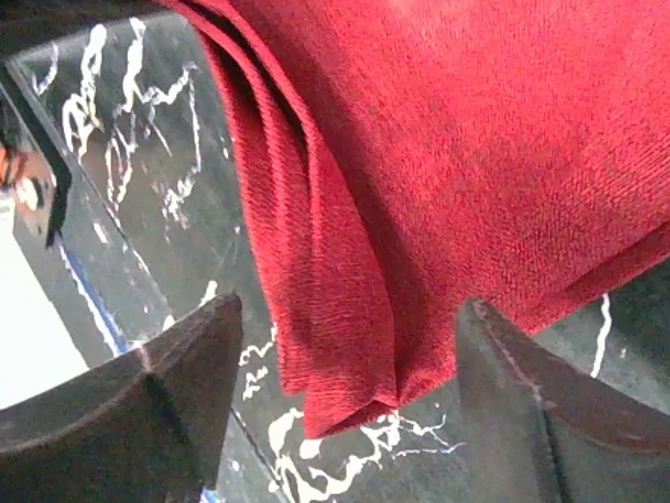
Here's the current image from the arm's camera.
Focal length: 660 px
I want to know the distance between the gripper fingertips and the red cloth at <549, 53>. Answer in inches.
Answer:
Distance is 2.9 inches.
